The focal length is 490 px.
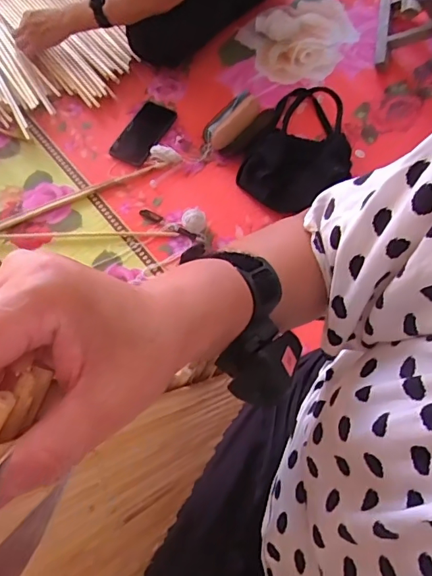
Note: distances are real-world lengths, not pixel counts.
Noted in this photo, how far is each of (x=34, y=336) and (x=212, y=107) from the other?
1000 millimetres

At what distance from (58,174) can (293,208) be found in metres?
0.478

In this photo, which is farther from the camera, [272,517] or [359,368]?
[272,517]

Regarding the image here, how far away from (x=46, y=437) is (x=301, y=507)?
302 millimetres

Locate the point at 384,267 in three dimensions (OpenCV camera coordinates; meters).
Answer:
(0.106, -0.013, 0.309)

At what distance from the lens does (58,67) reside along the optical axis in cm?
104.2

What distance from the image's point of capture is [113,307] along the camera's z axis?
193 millimetres

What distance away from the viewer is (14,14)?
1.127 m

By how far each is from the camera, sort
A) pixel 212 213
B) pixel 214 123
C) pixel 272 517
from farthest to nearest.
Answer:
1. pixel 214 123
2. pixel 212 213
3. pixel 272 517

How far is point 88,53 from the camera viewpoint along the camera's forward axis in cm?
106.2

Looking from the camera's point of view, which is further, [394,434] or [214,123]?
[214,123]

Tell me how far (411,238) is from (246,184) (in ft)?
2.201

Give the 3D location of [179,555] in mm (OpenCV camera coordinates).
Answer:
(-39, 282, 523)

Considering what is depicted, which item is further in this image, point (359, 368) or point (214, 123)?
point (214, 123)

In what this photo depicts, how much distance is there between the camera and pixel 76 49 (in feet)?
3.504

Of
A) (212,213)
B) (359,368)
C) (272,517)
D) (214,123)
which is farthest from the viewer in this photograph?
(214,123)

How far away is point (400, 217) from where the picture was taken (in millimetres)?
280

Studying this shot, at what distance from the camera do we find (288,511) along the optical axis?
1.388 ft

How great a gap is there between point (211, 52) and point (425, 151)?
961mm

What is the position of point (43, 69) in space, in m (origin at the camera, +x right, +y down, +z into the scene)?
(-0.371, -0.469, 1.046)

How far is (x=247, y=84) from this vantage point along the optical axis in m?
1.116

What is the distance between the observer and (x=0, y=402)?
0.564 ft

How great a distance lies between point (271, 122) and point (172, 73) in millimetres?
244
